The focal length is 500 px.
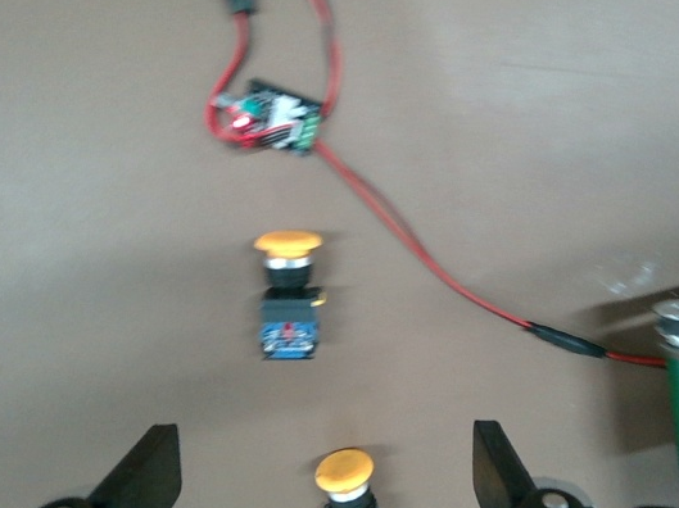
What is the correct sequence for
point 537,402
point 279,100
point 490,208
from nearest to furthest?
point 279,100 < point 490,208 < point 537,402

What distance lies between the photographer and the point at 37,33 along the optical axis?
307mm

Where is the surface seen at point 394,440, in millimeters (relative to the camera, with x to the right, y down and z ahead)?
(40, 133, 354)

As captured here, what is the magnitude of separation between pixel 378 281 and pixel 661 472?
10.15 inches

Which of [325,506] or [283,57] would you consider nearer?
[283,57]

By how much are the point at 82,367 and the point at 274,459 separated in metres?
0.14

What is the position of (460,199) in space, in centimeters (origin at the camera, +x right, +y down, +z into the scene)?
(8.0, -3.6, 32.7)

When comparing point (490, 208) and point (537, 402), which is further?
point (537, 402)

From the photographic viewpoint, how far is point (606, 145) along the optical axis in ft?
1.06

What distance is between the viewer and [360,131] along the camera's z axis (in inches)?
12.57

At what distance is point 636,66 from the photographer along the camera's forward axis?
0.31 m

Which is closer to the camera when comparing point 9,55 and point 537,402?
point 9,55

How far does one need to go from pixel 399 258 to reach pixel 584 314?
13.7cm

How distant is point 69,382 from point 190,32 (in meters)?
0.24

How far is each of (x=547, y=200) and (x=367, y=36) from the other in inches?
6.28

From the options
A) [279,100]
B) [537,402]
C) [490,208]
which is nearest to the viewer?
[279,100]

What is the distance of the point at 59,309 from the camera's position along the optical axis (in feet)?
1.10

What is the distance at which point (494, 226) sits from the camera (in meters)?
0.33

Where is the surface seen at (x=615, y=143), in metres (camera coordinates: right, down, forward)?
(0.185, -0.074, 0.322)

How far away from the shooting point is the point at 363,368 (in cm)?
34.5

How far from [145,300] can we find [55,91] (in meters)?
0.14

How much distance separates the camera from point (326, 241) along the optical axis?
331 mm

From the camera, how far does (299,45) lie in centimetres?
30.9
